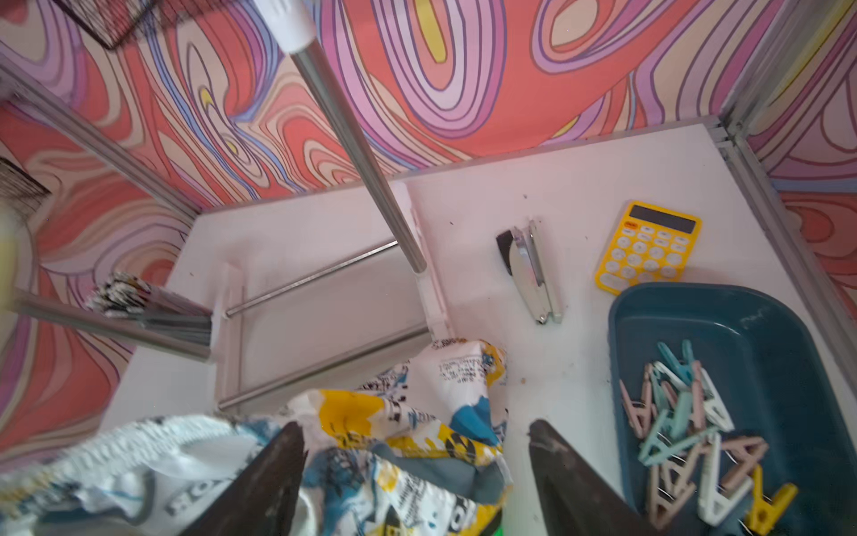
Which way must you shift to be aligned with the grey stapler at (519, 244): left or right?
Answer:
It's right for the grey stapler at (519, 244).
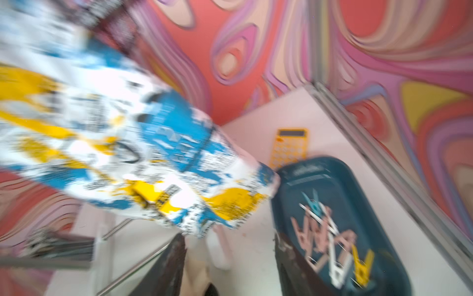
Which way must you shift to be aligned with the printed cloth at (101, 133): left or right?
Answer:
It's left for the printed cloth at (101, 133).
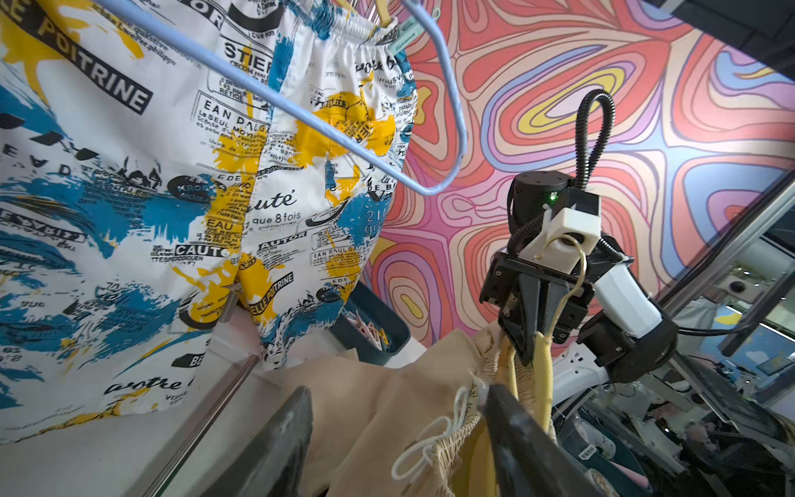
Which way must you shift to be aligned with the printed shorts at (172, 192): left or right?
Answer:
It's left for the printed shorts at (172, 192).
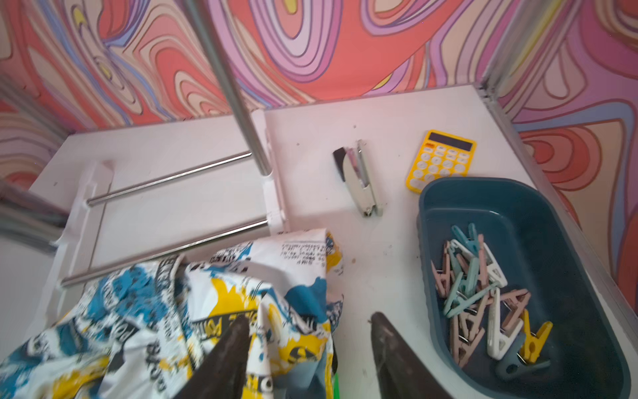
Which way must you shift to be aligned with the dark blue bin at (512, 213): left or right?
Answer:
It's right for the dark blue bin at (512, 213).
